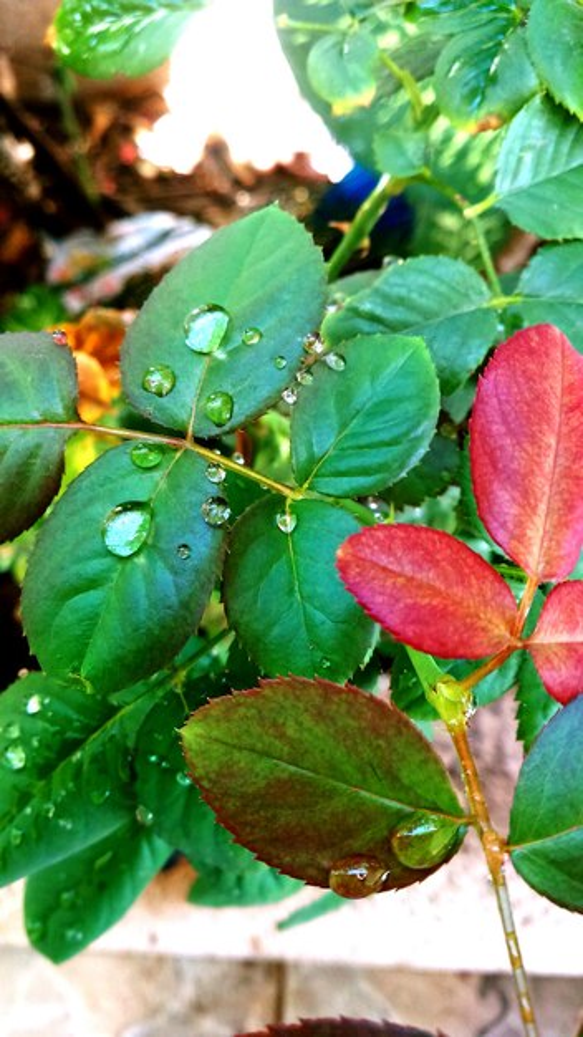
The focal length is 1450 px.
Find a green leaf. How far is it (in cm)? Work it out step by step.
Pixel: (318, 777)
Endpoints: (183, 731), (461, 824)
Size in pixels = √((461 − 183)² + (824 − 731)²) = 293 px
True size ≈ 4.3 cm
Distance from the camera = focal length × true size / size in pixels = 1450 × 4.3 / 293 = 21.3 cm
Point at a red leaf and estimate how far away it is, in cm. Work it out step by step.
Pixel: (429, 590)
Endpoints: (343, 544), (517, 643)
Size in pixels = √((517 − 343)² + (643 − 544)²) = 200 px
True size ≈ 3.0 cm
Distance from the camera = focal length × true size / size in pixels = 1450 × 3.0 / 200 = 21.8 cm
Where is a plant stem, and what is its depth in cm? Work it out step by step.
Pixel: (361, 224)
Endpoints: (328, 280), (390, 178)
Size in pixels = √((390 − 328)² + (280 − 178)²) = 119 px
True size ≈ 2.9 cm
Distance from the camera = focal length × true size / size in pixels = 1450 × 2.9 / 119 = 35.3 cm
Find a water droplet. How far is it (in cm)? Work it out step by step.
Pixel: (423, 840)
Endpoints: (393, 850), (457, 829)
Size in pixels = √((457 − 393)² + (850 − 829)²) = 67 px
True size ≈ 1.0 cm
Distance from the camera = focal length × true size / size in pixels = 1450 × 1.0 / 67 = 21.6 cm
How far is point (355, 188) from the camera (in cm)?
42.2
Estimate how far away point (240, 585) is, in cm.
23.7
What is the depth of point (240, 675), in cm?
27.7
